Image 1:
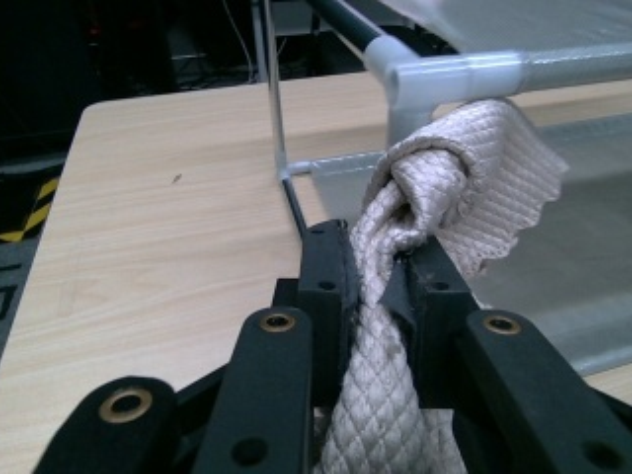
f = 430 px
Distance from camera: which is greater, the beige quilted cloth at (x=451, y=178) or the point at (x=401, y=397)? the beige quilted cloth at (x=451, y=178)
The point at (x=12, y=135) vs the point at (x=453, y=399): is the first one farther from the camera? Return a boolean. true
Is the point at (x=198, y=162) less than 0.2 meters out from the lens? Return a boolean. false
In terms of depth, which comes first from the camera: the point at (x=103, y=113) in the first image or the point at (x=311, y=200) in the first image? the point at (x=311, y=200) in the first image
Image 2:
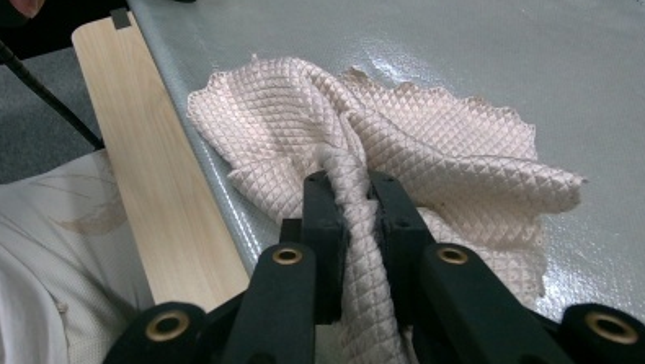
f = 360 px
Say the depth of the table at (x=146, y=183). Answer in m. 0.341 meters
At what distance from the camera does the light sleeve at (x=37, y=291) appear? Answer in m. 0.310 meters
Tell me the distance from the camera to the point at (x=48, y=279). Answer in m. 0.324 meters
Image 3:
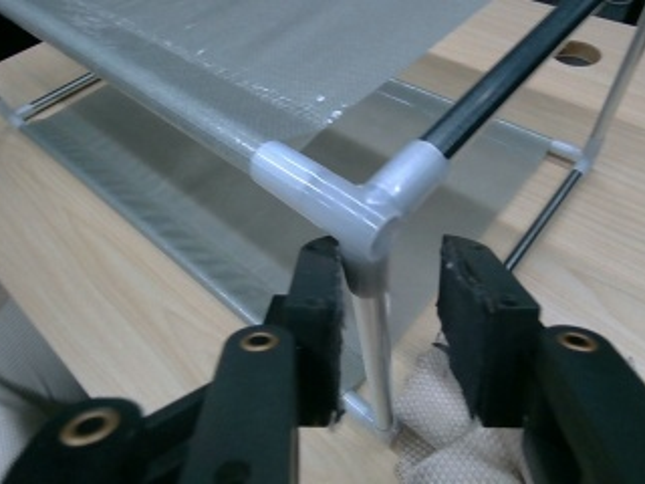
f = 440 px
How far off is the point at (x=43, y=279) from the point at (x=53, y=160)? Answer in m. 0.140 meters
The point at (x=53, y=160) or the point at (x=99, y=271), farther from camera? the point at (x=53, y=160)
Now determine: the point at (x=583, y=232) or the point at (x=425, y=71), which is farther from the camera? the point at (x=425, y=71)
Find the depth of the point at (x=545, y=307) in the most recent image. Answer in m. 0.271 meters
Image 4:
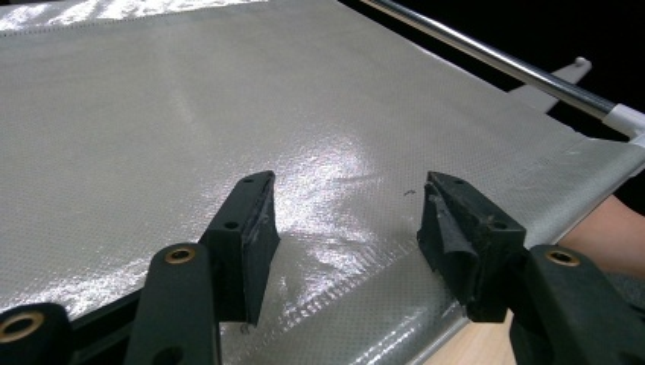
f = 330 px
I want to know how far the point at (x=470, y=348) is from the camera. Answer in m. 0.264 meters
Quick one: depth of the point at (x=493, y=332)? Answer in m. 0.274 meters
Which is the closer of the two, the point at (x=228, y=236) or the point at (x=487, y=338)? the point at (x=228, y=236)
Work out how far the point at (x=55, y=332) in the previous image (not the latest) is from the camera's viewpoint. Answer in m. 0.310 meters
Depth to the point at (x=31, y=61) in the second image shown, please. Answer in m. 1.298 meters
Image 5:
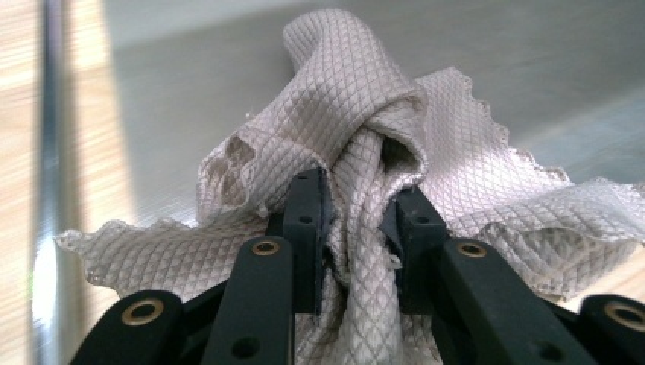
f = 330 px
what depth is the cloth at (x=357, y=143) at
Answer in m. 0.100 meters
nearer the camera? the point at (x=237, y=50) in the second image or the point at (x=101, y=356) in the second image the point at (x=237, y=50) in the second image
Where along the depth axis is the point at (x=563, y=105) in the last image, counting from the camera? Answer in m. 0.140 meters
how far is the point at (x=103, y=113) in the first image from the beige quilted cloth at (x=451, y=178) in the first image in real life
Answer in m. 0.546 meters
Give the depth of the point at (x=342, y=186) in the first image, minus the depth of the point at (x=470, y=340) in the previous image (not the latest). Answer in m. 0.132 meters
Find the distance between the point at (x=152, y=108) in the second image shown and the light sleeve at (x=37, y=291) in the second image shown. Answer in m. 0.207 meters
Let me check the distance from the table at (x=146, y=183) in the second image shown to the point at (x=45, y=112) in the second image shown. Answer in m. 1.162 meters
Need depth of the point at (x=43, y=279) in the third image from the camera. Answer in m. 0.340 meters
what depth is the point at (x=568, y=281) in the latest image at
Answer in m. 0.088 meters
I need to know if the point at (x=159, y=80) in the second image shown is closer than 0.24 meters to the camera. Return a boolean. false
